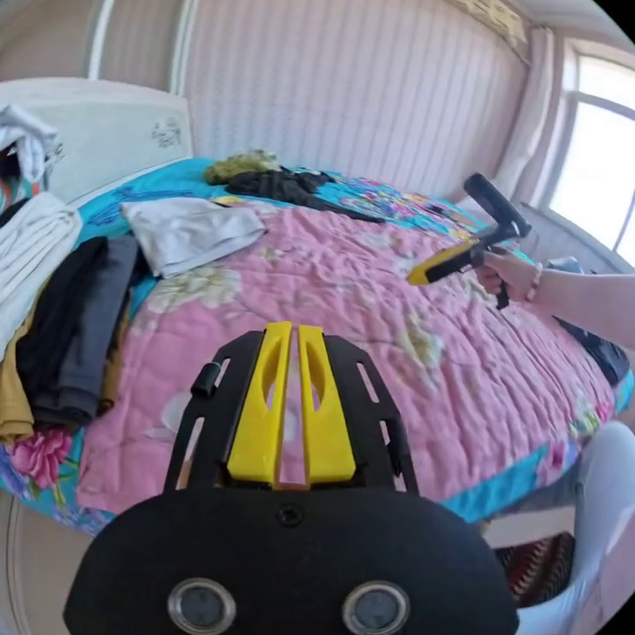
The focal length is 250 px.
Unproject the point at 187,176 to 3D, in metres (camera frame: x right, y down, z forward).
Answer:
(-0.828, -0.922, 1.309)

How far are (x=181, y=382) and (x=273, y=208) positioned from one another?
0.828 meters

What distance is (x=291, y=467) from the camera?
0.947 ft

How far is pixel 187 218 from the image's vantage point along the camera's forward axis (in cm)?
58.3

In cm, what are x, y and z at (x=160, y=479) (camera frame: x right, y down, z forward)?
(-19.2, 20.2, 22.7)

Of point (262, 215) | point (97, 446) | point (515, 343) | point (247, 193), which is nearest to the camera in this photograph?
point (97, 446)

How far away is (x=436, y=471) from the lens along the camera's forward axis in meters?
0.310

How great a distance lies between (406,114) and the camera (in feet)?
5.936

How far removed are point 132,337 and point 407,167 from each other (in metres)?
2.741

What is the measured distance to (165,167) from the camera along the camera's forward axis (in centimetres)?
139.4

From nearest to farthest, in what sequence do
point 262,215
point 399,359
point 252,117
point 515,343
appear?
1. point 399,359
2. point 515,343
3. point 262,215
4. point 252,117

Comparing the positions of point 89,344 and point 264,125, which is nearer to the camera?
point 89,344

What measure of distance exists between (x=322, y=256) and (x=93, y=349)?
23.10 inches

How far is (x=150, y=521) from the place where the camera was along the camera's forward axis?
0.037 m

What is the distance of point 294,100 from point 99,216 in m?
1.907

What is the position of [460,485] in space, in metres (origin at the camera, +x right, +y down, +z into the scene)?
(0.231, 0.259, 0.299)

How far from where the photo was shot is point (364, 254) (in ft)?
2.514

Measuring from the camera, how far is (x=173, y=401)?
30.0cm

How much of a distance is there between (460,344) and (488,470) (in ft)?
0.934

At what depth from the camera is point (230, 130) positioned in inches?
69.46

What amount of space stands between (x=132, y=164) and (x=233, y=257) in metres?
1.284

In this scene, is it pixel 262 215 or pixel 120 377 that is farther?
pixel 262 215

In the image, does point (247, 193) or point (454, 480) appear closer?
point (454, 480)
